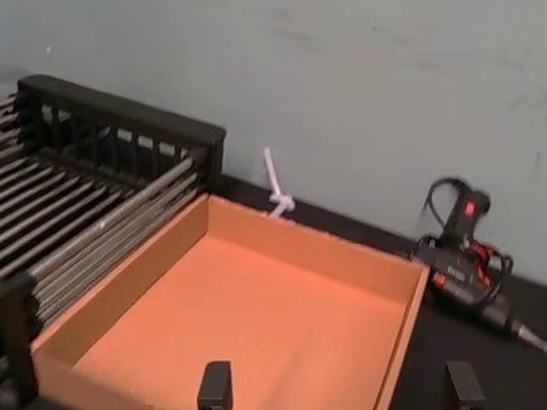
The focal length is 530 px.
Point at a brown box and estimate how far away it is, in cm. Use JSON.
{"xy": [309, 311], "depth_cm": 41.1}
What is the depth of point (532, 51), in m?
0.41
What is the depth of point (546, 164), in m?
0.45
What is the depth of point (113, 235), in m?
0.36
